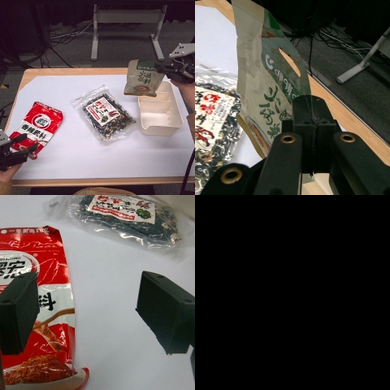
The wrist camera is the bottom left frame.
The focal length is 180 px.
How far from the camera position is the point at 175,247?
304mm

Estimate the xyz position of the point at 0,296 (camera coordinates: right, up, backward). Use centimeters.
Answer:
(-4.4, -0.2, -7.5)

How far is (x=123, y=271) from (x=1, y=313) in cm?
21.0

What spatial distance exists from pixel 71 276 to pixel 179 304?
169 millimetres

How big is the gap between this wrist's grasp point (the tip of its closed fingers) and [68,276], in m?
0.115

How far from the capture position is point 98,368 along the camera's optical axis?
0.166 metres

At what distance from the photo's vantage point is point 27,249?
226 mm

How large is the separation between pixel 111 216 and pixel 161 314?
0.884 ft

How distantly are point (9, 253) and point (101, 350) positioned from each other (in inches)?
6.43

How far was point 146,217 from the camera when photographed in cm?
32.5

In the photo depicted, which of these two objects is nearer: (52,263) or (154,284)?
(154,284)

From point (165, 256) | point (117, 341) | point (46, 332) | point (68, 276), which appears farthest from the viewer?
point (165, 256)

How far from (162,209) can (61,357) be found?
0.352m

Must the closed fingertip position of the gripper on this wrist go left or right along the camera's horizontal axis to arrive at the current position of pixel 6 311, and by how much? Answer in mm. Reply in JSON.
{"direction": "left", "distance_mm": 30}

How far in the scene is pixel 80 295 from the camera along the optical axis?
21.5 cm

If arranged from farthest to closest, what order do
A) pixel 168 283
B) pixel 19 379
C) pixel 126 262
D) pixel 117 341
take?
1. pixel 126 262
2. pixel 117 341
3. pixel 19 379
4. pixel 168 283

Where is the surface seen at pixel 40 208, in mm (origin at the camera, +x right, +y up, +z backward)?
(-108, 160, -325)

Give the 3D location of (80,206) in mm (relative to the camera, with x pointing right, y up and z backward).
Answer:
(-31, 159, -324)

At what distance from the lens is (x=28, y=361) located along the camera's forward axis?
0.442 ft

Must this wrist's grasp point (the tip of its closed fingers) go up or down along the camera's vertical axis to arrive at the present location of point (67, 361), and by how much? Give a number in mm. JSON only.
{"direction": "down", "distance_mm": 63}

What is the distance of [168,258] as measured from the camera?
12.02 inches

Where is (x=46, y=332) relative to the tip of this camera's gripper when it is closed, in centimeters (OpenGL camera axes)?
(-4.0, -4.2, -5.4)

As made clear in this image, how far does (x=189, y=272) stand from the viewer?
0.292 meters

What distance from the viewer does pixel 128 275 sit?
257 millimetres

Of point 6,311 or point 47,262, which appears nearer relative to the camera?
point 6,311

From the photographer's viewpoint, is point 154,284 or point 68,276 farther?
point 68,276

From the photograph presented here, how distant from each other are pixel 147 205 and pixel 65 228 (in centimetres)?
17.7
